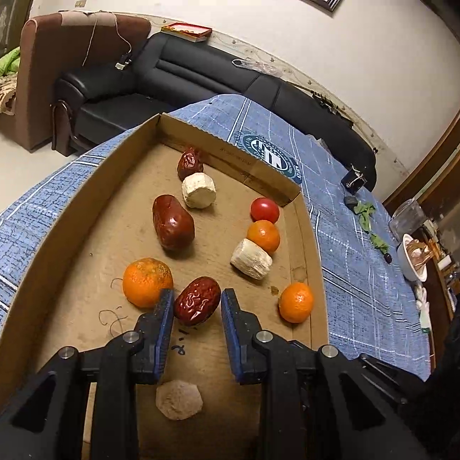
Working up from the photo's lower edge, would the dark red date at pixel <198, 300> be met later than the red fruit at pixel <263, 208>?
no

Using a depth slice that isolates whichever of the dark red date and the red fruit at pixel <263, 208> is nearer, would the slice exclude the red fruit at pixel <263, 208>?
yes

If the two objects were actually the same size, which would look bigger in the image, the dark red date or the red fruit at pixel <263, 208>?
the dark red date

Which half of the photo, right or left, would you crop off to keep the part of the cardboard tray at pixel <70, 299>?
right

